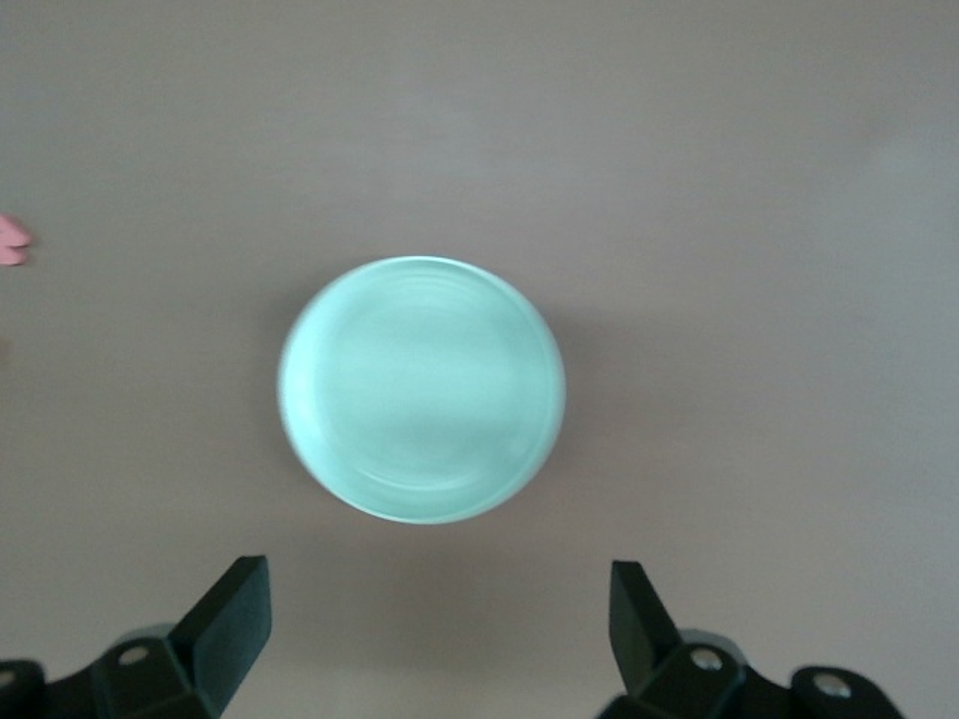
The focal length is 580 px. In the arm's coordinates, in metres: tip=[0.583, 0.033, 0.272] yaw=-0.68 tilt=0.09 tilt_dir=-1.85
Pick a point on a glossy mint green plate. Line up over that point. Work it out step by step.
Glossy mint green plate: pixel (424, 393)
Going straight down, the gripper lands at: (452, 371)
Error right in the image ≈ -0.021 m
Error up in the image ≈ -0.016 m
Image right, in the arm's axes = (cos(yaw), sin(yaw)) = (cos(-0.68), sin(-0.68)) = (0.778, -0.629)
Image up, in the arm's axes = (-sin(yaw), cos(yaw)) = (0.629, 0.778)
Move = error right · image right + error up · image up = -0.021 · (0.778, -0.629) + (-0.016) · (0.629, 0.778) = (-0.026, 0.001) m
Target = tip + move = (0.583, 0.033) + (-0.026, 0.001) = (0.557, 0.034) m
Distance to move = √((-0.026)² + 0.001²) = 0.026 m
Lined up already (within 0.02 m)? 0.026 ≥ 0.02, so no
